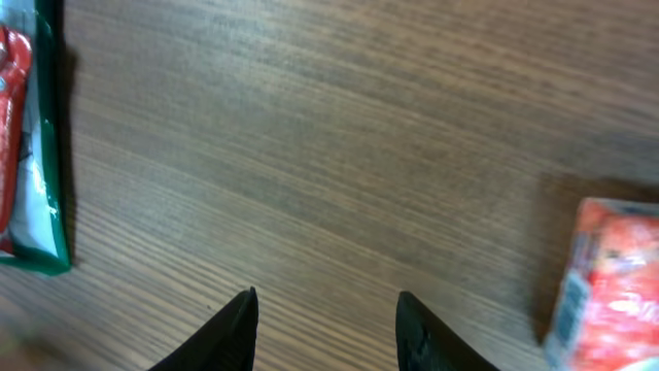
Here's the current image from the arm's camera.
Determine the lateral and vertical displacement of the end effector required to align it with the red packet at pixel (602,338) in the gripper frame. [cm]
right by 9.7; down by 2.6
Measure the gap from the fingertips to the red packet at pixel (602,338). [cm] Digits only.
10.2
